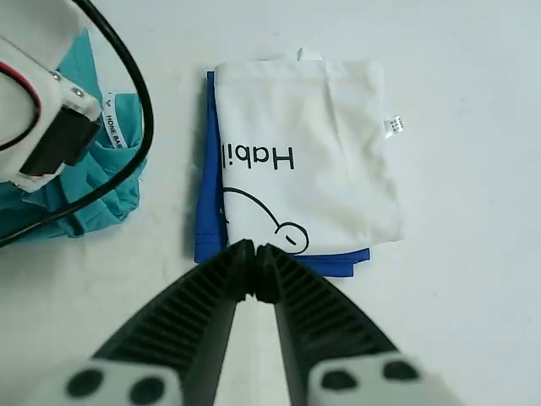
greater camera distance (the spot at pixel (336, 317), the spot at pixel (112, 161))	spot at pixel (112, 161)
excess range of the spot at pixel (442, 194) relative to the spot at pixel (273, 336) (cm)	7
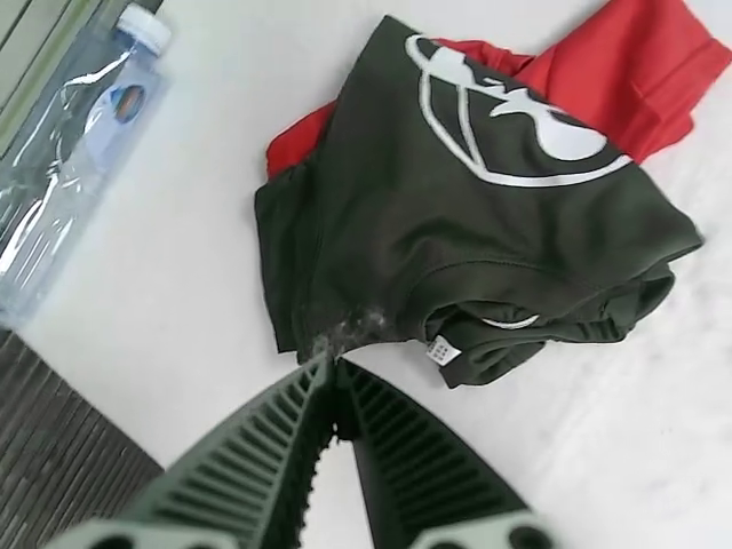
greater camera distance (the spot at pixel (80, 464), the spot at pixel (494, 291))	spot at pixel (80, 464)
excess range of the spot at pixel (378, 280) relative to the spot at pixel (333, 375) (cm)	14
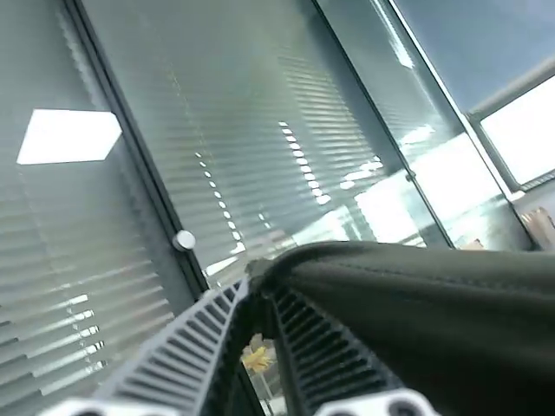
greater camera distance (the spot at pixel (331, 167), the spot at pixel (29, 352))	spot at pixel (331, 167)
excess range of the spot at pixel (278, 224) relative to the spot at pixel (195, 321) (cm)	75
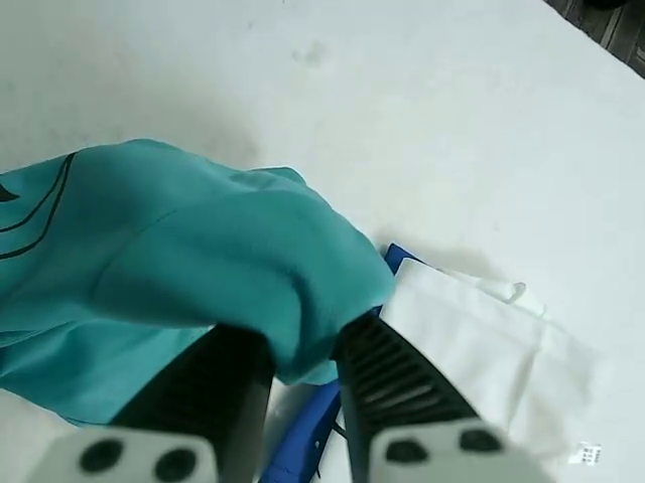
greater camera distance (the spot at pixel (90, 468), the spot at pixel (332, 186))	spot at pixel (332, 186)
